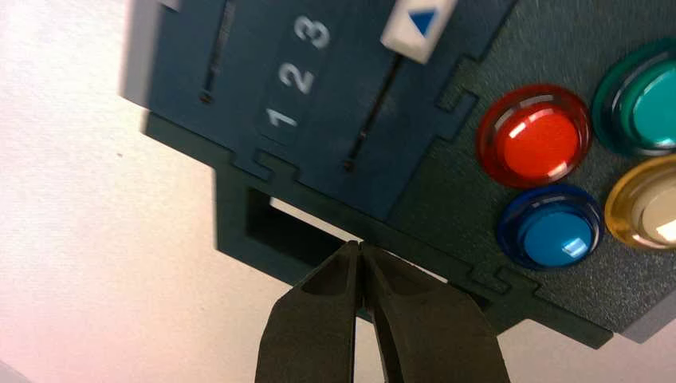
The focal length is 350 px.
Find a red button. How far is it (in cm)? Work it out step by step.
Location: (533, 136)
Edges: (525, 88), (540, 185)
Apparent span = √((540 - 525)² + (185 - 88)²) = 98 px
True span ≈ 3.1 cm
Depth = focal length · true span / apparent span = 350 · 3.1 / 98 = 11.1 cm
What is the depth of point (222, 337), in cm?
30.6
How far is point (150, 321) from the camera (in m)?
0.315
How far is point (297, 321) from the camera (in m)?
0.076
